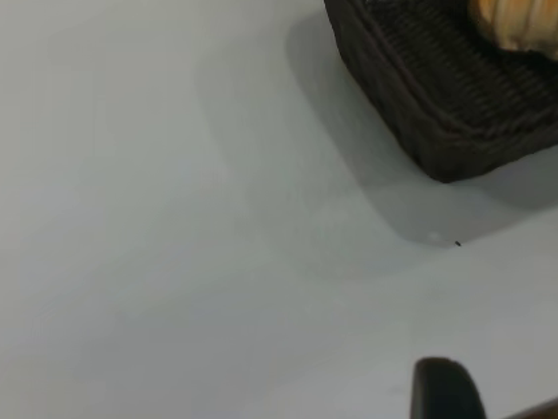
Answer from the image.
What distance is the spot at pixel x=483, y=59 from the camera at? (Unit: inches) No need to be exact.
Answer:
About 21 inches.
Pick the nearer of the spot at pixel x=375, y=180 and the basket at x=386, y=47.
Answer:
The basket at x=386, y=47.
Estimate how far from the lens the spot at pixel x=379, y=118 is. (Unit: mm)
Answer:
About 529 millimeters.
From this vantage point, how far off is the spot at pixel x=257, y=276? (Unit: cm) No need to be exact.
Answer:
About 47 centimeters.
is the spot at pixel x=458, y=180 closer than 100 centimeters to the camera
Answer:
Yep.
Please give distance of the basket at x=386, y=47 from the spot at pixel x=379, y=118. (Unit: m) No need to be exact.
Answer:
About 0.11 meters.
